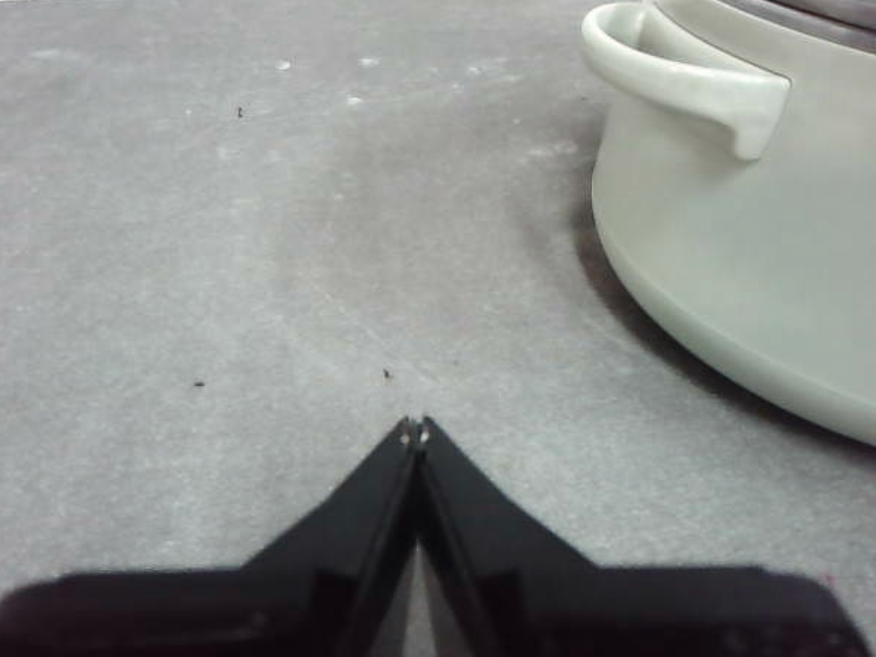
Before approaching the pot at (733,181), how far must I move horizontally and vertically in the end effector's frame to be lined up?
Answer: 9.8 cm right / 3.5 cm up
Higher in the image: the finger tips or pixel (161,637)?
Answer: the finger tips
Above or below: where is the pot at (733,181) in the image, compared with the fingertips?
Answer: above
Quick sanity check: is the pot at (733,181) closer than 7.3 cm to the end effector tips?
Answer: no
